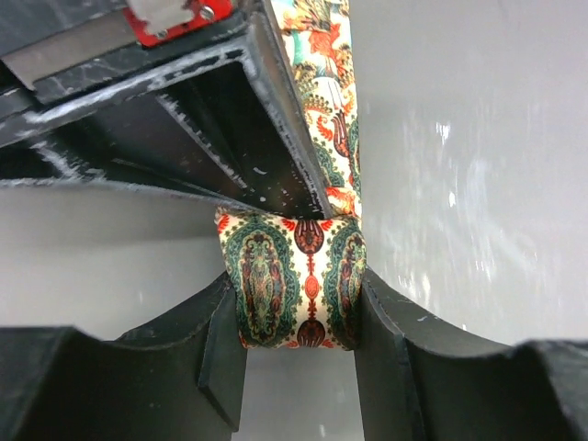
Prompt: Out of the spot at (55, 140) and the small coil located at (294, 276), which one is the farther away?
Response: small coil located at (294, 276)

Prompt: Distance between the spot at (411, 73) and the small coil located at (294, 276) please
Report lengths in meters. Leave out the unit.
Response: 0.104

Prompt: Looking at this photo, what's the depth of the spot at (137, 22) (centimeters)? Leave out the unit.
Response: 6.5

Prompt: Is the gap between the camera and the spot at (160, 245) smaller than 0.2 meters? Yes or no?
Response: yes

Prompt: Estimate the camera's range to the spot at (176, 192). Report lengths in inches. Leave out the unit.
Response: 4.2

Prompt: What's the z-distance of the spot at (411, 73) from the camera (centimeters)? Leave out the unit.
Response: 15.5

